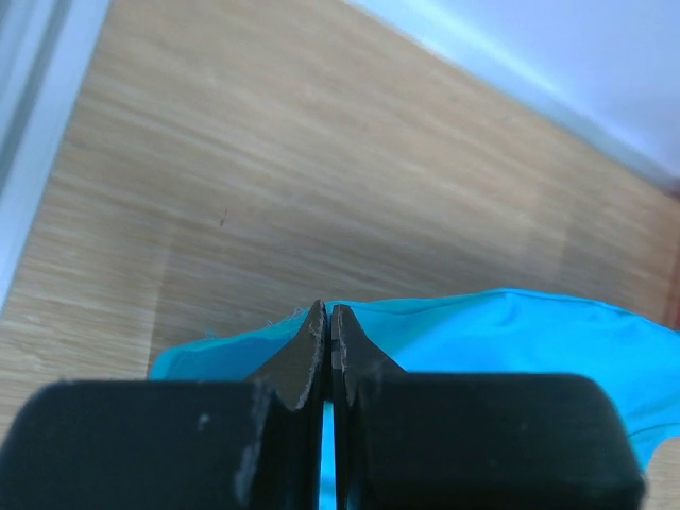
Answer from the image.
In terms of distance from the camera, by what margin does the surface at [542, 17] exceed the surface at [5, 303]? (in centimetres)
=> 9.7
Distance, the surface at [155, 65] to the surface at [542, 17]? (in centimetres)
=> 31.3
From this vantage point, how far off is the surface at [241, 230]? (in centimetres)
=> 30.9
